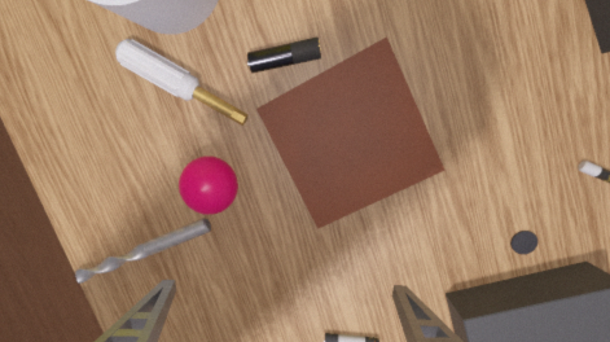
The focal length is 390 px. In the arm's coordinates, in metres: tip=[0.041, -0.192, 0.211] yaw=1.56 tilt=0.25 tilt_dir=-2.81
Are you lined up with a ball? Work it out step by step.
Ball: at (207, 185)
Where the gripper would land: (302, 199)
Offset right in the picture ~ -0.063 m
Offset up in the picture ~ 0.016 m
Picture right, in the arm's axes = (cos(yaw), sin(yaw)) = (cos(1.56), sin(1.56)) = (0.011, 1.000)
Picture up, in the arm's axes = (-sin(yaw), cos(yaw)) = (-1.000, 0.011)
Move = offset right * picture right + offset up * picture up = -0.063 * (0.011, 1.000) + 0.016 * (-1.000, 0.011) = (-0.017, -0.063) m
Target = tip + move = (0.041, -0.192) + (-0.017, -0.063) = (0.024, -0.255) m
Length of the move = sqrt((-0.017)**2 + (-0.063)**2) = 0.065 m
Lined up (within 0.02 m)? 0.065 >= 0.02, so no
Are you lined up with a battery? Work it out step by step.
Battery: at (284, 55)
Where the gripper would land: (302, 199)
Offset right in the picture ~ -0.015 m
Offset up in the picture ~ 0.103 m
Picture right, in the arm's axes = (cos(yaw), sin(yaw)) = (cos(1.56), sin(1.56)) = (0.011, 1.000)
Picture up, in the arm's axes = (-sin(yaw), cos(yaw)) = (-1.000, 0.011)
Move = offset right * picture right + offset up * picture up = -0.015 * (0.011, 1.000) + 0.103 * (-1.000, 0.011) = (-0.103, -0.014) m
Target = tip + move = (0.041, -0.192) + (-0.103, -0.014) = (-0.062, -0.206) m
Length of the move = sqrt((-0.103)**2 + (-0.014)**2) = 0.104 m
Lined up (within 0.02 m)? 0.104 >= 0.02, so no
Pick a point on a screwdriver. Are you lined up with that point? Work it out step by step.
Screwdriver: at (171, 78)
Where the gripper would land: (302, 199)
Offset right in the picture ~ -0.094 m
Offset up in the picture ~ 0.087 m
Picture right, in the arm's axes = (cos(yaw), sin(yaw)) = (cos(1.56), sin(1.56)) = (0.011, 1.000)
Picture up, in the arm's axes = (-sin(yaw), cos(yaw)) = (-1.000, 0.011)
Move = offset right * picture right + offset up * picture up = -0.094 * (0.011, 1.000) + 0.087 * (-1.000, 0.011) = (-0.088, -0.093) m
Target = tip + move = (0.041, -0.192) + (-0.088, -0.093) = (-0.047, -0.285) m
Length of the move = sqrt((-0.088)**2 + (-0.093)**2) = 0.128 m
Lined up (within 0.02 m)? 0.128 >= 0.02, so no
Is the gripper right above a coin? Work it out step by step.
Coin: at (523, 242)
Where the gripper would land: (302, 199)
Offset right in the picture ~ 0.165 m
Offset up in the picture ~ -0.026 m
Picture right, in the arm's axes = (cos(yaw), sin(yaw)) = (cos(1.56), sin(1.56)) = (0.011, 1.000)
Picture up, in the arm's axes = (-sin(yaw), cos(yaw)) = (-1.000, 0.011)
Move = offset right * picture right + offset up * picture up = 0.165 * (0.011, 1.000) + (-0.026) * (-1.000, 0.011) = (0.028, 0.165) m
Target = tip + move = (0.041, -0.192) + (0.028, 0.165) = (0.069, -0.027) m
Length of the move = sqrt(0.028**2 + 0.165**2) = 0.167 m
Lined up (within 0.02 m)? 0.167 >= 0.02, so no
